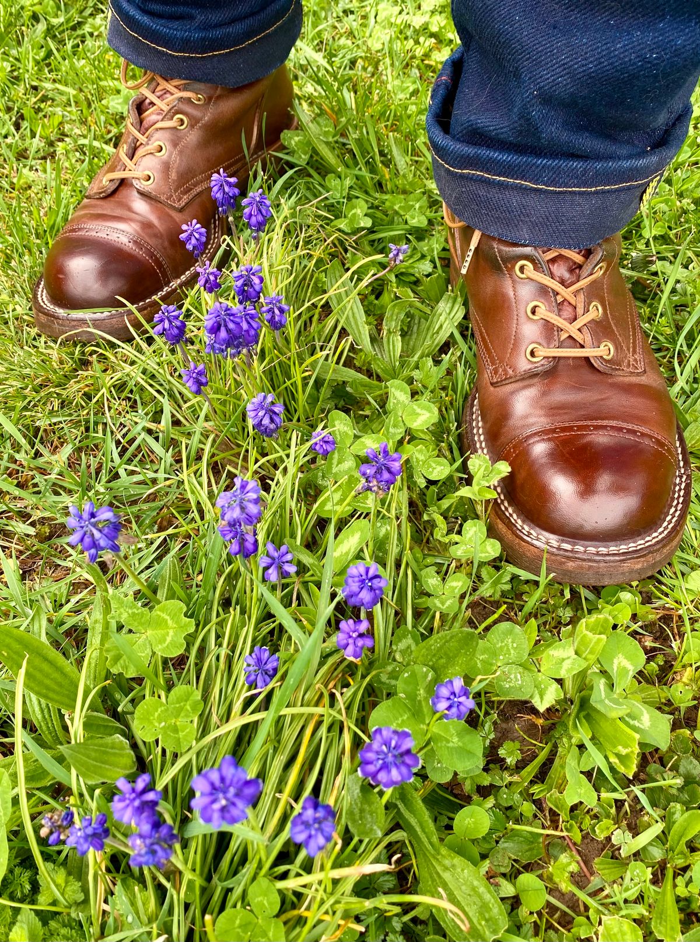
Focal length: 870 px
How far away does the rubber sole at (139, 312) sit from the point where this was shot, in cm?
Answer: About 53.7 centimetres from the camera.
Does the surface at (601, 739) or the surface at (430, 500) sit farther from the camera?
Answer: It's the surface at (430, 500).
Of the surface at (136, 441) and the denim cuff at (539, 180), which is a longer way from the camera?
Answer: That's the surface at (136, 441).
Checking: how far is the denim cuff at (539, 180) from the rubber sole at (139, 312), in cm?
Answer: Looks like 25.2 centimetres.
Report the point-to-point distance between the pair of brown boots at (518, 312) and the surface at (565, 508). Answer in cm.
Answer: Straight line: 11.3 centimetres.
